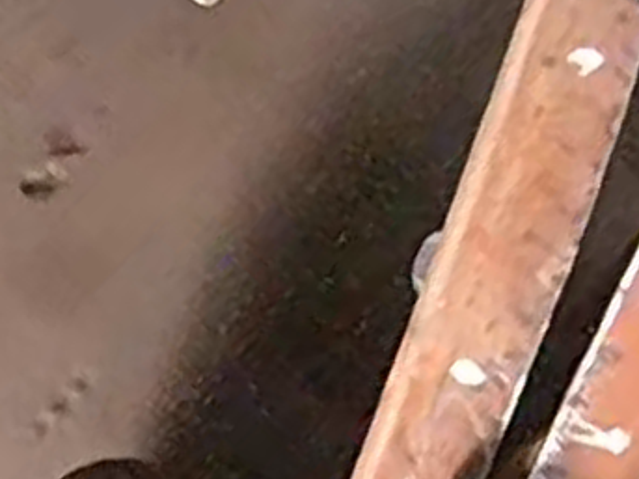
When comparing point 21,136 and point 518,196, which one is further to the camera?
point 21,136

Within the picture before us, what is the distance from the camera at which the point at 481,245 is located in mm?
441

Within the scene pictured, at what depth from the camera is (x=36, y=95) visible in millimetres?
865

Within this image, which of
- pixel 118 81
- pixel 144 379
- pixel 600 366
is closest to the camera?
pixel 600 366

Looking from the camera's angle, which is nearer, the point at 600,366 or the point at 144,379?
the point at 600,366

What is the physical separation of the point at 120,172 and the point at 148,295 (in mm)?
86

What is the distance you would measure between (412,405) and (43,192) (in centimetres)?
44.9

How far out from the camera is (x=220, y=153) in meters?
0.837

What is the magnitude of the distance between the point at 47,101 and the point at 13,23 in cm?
6.2

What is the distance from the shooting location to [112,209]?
0.828 m

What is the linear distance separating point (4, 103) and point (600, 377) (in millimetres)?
538

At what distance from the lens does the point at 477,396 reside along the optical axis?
1.436ft

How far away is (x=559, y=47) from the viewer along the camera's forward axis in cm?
43.3

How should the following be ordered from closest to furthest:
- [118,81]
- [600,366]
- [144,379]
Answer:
[600,366], [144,379], [118,81]

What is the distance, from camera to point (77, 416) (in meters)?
0.781

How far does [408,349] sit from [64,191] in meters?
0.438

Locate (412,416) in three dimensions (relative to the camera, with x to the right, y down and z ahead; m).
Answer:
(0.031, 0.059, 0.445)

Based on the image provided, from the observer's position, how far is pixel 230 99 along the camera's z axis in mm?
853

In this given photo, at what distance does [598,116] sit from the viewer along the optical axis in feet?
1.411

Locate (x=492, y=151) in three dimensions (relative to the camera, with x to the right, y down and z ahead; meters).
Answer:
(0.057, -0.029, 0.440)

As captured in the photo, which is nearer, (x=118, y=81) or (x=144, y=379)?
(x=144, y=379)

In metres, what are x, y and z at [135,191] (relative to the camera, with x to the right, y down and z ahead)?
(-0.114, -0.030, 0.834)

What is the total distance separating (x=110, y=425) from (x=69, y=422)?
25 mm
